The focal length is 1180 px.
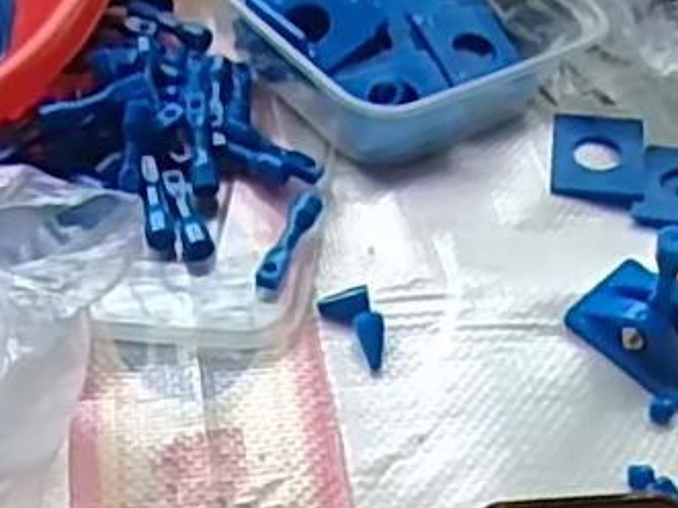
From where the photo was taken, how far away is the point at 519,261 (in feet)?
1.257

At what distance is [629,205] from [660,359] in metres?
0.075

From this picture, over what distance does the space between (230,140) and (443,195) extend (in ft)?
0.247

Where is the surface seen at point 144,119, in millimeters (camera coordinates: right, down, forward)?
(-65, -45, 400)

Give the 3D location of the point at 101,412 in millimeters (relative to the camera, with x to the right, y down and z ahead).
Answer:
(-68, 45, 335)

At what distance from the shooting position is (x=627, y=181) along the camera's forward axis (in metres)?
0.411

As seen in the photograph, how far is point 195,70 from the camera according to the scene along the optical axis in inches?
17.14

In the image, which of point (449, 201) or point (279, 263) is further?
point (449, 201)

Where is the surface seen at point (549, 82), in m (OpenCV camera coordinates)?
(0.078, -0.063, 0.438)

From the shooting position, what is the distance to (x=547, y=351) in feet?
1.161

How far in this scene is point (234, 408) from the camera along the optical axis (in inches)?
13.29

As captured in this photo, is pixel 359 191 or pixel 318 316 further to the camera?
pixel 359 191

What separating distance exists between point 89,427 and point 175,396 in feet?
0.084

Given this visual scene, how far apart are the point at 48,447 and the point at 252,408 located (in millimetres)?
75

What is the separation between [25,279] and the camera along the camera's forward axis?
0.958 feet

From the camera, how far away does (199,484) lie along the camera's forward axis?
318 mm

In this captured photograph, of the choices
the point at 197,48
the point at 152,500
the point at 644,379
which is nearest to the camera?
the point at 152,500

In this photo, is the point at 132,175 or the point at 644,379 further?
the point at 132,175

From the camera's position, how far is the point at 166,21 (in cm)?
45.7

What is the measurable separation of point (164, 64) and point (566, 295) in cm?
17.1

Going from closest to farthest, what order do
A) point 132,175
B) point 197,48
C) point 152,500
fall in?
point 152,500 → point 132,175 → point 197,48

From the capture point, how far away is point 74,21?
1.376ft

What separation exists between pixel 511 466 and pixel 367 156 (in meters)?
0.134
